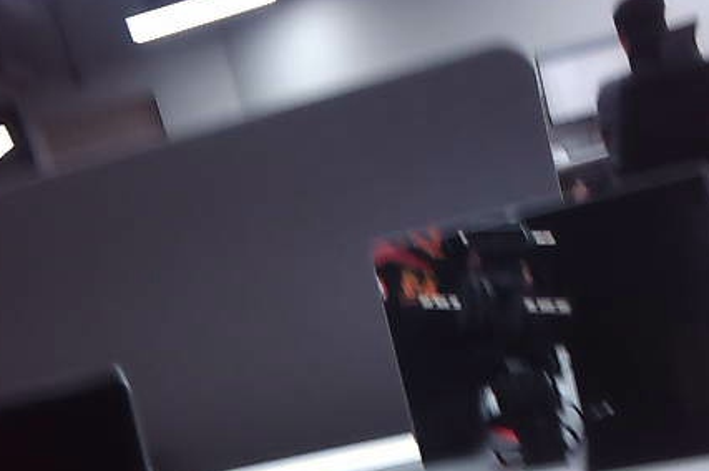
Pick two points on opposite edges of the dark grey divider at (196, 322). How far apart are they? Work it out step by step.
Physical size ≈ 31.3 cm
Edges: (147, 153), (239, 465)
Size in the image = √((239 - 147)² + (465 - 153)²) = 325 px
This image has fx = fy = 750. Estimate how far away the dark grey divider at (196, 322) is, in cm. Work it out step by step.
Depth = focal length · physical size / size in the image = 750 · 31.3 / 325 = 72.2 cm
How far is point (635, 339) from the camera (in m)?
0.423
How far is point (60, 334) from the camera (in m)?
0.738
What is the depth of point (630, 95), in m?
3.186
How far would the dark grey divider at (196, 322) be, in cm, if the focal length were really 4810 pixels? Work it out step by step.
Depth = focal length · physical size / size in the image = 4810 · 31.3 / 325 = 463.2 cm
